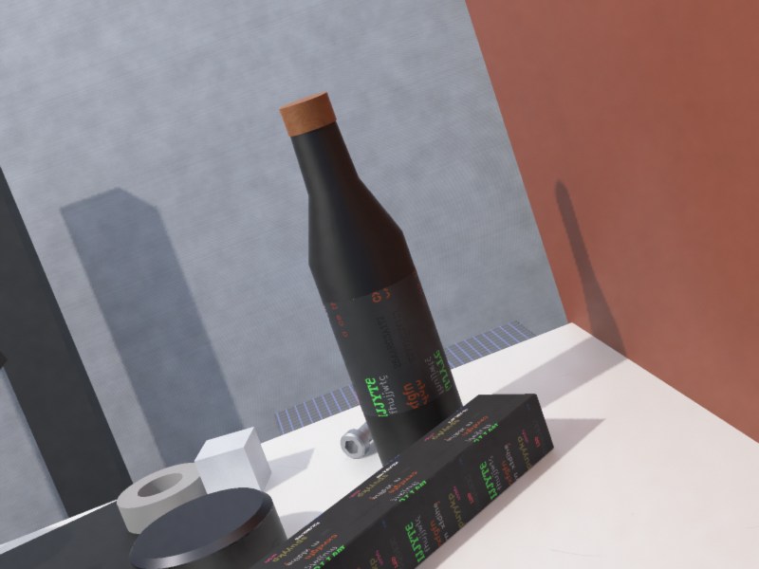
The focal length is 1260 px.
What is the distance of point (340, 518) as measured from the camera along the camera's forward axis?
641 millimetres

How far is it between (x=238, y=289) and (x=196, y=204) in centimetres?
22.9

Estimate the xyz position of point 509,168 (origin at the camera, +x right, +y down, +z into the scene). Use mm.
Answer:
(323, -288, 3120)

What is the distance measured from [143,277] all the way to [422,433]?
231.7 centimetres

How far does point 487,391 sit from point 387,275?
16.1 centimetres

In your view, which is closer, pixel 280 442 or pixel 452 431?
pixel 452 431

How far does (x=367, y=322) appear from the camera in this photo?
0.736 metres

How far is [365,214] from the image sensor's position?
2.402 ft

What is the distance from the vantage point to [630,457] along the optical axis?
67.9cm

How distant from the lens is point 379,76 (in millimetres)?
3019

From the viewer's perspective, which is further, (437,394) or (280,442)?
(280,442)

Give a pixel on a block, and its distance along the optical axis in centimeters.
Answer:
(233, 462), 80.9 centimeters

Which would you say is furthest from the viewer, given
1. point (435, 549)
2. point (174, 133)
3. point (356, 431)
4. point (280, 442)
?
point (174, 133)

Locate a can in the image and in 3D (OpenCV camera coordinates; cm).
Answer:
(212, 533), at (-9.0, 13.5, 68.0)

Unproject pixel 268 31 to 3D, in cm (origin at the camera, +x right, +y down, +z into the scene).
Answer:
(-25.9, -59.3, 295.2)

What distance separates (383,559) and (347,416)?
28.3 cm

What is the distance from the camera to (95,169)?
2928mm

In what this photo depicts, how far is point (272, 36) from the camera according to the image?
9.695ft

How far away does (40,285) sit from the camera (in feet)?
7.984
